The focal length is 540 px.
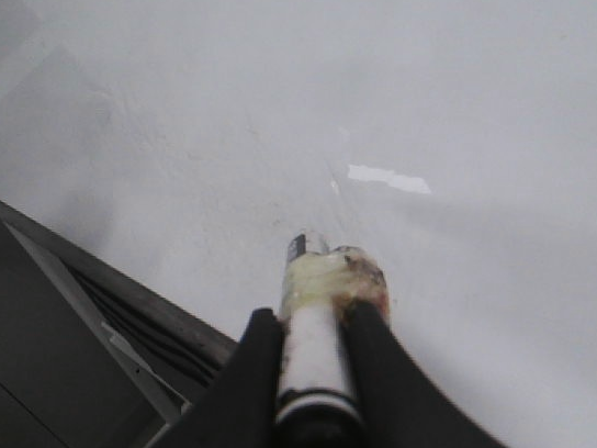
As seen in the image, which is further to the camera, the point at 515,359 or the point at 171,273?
the point at 171,273

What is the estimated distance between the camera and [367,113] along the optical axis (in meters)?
0.288

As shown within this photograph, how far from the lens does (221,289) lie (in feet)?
1.234

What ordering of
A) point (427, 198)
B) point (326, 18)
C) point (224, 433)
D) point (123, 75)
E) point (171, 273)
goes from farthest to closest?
1. point (123, 75)
2. point (171, 273)
3. point (326, 18)
4. point (427, 198)
5. point (224, 433)

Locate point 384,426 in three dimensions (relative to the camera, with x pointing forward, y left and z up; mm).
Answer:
(71, -11, -26)

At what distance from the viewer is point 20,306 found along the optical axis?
1.016 meters

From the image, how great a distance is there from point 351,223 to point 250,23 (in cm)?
15.0

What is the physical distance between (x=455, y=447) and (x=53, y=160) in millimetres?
533

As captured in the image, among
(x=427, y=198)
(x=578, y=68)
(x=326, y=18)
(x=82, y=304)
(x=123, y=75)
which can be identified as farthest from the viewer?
(x=82, y=304)

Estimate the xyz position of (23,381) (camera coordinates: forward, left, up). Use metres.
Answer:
(1.090, 0.539, -0.308)

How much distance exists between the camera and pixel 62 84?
507 millimetres

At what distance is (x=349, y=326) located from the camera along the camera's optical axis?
102 mm

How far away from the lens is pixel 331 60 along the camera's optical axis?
302 mm

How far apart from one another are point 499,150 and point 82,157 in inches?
14.98

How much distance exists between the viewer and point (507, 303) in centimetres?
24.1

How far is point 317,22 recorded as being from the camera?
0.308 meters

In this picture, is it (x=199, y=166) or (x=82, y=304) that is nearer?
(x=199, y=166)

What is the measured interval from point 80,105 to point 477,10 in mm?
370

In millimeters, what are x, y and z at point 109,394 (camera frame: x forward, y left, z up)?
(1236, 422, -380)

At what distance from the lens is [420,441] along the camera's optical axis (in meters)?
0.067

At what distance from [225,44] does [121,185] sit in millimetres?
162

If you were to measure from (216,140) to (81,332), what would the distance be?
0.886m
